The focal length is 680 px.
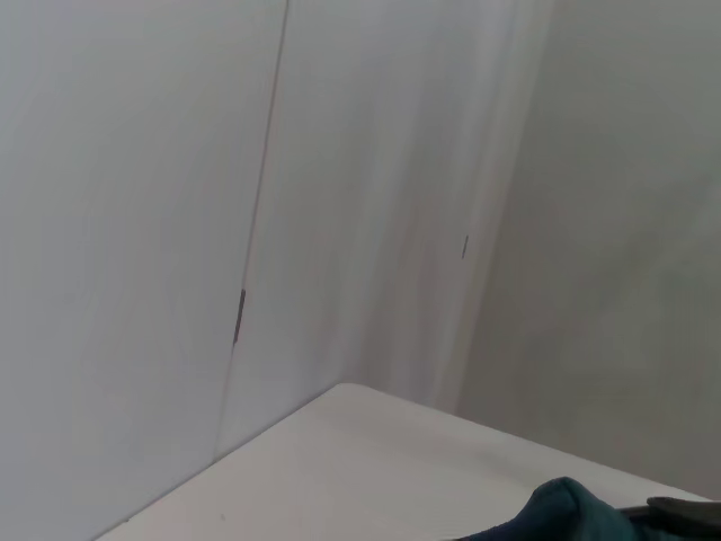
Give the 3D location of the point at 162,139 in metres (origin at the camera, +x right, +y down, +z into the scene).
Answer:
(-0.108, -0.076, 0.390)

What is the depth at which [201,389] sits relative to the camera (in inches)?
20.02

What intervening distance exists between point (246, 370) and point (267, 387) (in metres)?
0.056

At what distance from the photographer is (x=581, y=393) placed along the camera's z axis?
1.619 m

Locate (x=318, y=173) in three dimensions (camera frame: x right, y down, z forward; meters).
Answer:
(-0.030, -0.086, 0.586)

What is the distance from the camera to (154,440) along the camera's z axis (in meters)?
0.472

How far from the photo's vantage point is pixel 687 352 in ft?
5.023

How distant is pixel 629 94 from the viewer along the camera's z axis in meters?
1.477

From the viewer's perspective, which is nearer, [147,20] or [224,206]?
[147,20]

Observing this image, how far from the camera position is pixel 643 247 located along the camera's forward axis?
152.1cm

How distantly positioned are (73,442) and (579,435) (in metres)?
1.452

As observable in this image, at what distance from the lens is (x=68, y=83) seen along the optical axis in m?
0.320

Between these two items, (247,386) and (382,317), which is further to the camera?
(382,317)

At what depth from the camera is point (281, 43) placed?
0.478 m

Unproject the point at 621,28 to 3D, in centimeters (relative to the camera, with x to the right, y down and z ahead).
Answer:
(56.4, -51.6, 145.9)

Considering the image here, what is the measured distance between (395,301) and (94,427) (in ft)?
1.812

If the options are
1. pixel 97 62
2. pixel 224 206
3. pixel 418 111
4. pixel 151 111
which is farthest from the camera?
pixel 418 111

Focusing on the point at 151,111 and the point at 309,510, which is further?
the point at 309,510

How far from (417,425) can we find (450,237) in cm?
43.4

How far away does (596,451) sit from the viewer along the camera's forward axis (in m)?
1.631

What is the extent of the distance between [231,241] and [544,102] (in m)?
1.218

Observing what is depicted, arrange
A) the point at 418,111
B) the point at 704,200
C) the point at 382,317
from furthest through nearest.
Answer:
the point at 704,200 → the point at 382,317 → the point at 418,111

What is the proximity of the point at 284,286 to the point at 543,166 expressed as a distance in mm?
1116
